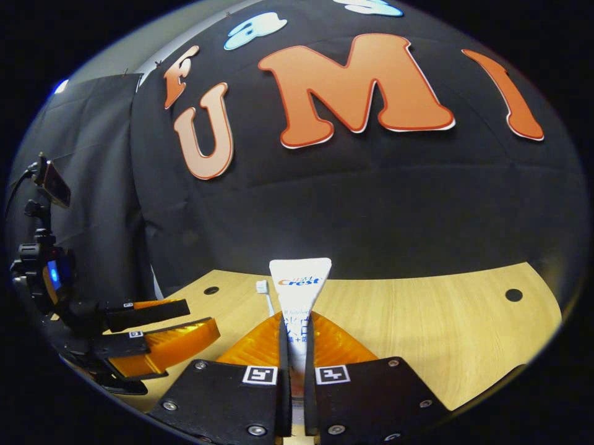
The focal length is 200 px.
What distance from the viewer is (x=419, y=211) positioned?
1.139 ft

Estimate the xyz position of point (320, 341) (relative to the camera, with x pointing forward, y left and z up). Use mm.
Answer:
(94, -14, -77)

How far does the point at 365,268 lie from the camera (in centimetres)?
46.1

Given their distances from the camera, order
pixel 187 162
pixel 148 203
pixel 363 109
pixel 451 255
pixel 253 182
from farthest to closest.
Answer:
pixel 148 203 → pixel 187 162 → pixel 253 182 → pixel 451 255 → pixel 363 109

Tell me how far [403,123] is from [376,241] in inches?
11.50

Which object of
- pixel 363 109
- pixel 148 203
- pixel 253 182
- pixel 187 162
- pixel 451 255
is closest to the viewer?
pixel 363 109

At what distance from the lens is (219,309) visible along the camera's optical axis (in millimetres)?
448

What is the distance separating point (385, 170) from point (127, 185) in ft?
3.060

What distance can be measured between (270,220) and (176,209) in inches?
16.97

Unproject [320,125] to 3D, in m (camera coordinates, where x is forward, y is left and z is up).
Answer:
(0.356, -0.049, 0.223)

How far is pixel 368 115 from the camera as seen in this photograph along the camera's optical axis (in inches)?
12.05

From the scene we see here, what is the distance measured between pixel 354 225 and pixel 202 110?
588 mm

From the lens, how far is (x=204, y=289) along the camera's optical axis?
0.585 m

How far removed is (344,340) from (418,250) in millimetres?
379

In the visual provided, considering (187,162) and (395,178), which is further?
(187,162)

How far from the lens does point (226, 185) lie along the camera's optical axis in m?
0.541

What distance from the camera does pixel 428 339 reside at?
0.219 m

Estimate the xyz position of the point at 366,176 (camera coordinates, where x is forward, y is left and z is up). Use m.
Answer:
(0.367, -0.138, 0.104)

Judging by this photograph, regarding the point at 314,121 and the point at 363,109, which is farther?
the point at 314,121

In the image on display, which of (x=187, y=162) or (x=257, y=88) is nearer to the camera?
(x=257, y=88)

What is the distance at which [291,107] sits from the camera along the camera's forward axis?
1.185 feet

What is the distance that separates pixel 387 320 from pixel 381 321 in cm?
1.2

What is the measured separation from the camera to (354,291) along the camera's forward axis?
0.438m
